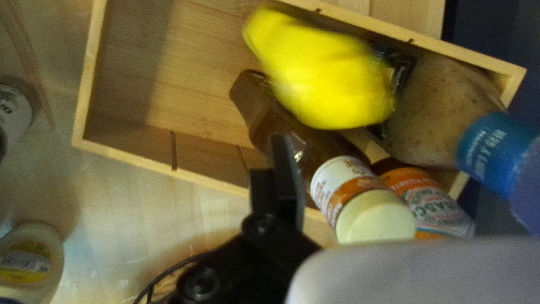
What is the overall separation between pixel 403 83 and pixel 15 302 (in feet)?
1.03

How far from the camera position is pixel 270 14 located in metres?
0.25

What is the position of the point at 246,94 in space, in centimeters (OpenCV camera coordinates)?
(-1.8, -4.4, 31.7)

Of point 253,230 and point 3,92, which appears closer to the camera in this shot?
point 253,230

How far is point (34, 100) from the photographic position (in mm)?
329

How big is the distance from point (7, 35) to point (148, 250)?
23.4cm

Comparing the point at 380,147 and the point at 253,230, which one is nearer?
the point at 253,230

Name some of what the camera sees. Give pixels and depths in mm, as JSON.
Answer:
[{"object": "sauce box", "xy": [160, 40], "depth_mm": 325}]

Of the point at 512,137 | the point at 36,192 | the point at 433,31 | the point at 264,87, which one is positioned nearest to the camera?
the point at 512,137

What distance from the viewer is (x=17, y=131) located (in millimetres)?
279

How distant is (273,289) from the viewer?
0.11 m

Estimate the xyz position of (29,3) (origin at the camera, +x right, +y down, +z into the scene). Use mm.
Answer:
(-181, -112, 299)

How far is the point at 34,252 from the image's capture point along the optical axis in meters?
0.34

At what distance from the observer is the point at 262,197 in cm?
12.3

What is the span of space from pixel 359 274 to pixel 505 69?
251 mm

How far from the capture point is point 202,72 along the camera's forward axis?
1.129 feet

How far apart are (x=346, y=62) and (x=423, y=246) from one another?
0.487ft

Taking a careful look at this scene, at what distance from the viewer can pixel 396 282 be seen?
74mm
